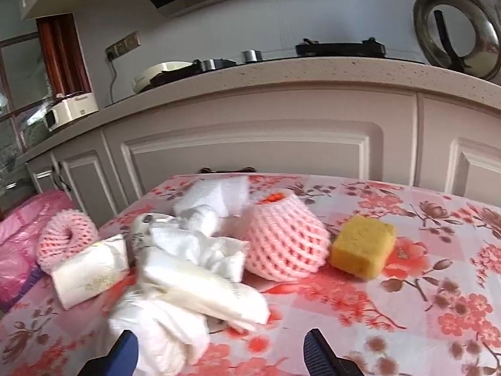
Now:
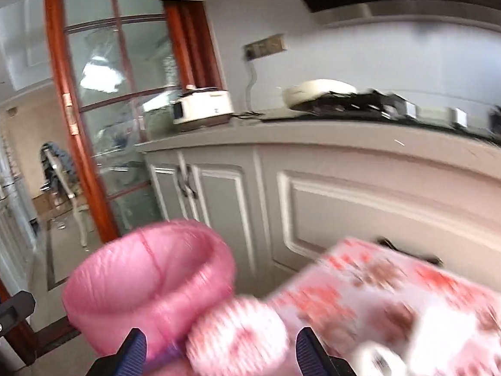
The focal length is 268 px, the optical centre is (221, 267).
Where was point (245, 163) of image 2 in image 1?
[97, 146]
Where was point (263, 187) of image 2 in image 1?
[113, 161]
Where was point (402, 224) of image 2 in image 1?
[213, 150]
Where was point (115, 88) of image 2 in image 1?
[0, 111]
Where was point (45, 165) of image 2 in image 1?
out of view
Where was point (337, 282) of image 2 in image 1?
[154, 202]
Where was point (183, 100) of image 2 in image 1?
[54, 109]
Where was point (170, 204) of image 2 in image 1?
hidden
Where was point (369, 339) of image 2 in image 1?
hidden
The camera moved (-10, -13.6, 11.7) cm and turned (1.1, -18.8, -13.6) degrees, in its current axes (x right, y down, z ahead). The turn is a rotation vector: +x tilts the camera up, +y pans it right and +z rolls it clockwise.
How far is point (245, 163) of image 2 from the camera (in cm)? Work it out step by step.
Same point in image 1: (97, 146)
Lens distortion: too large to triangulate
Estimated depth ≈ 63.4 cm
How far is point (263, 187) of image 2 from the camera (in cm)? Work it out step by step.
Same point in image 1: (113, 161)
Lens distortion: too large to triangulate
Estimated depth ≈ 62.9 cm
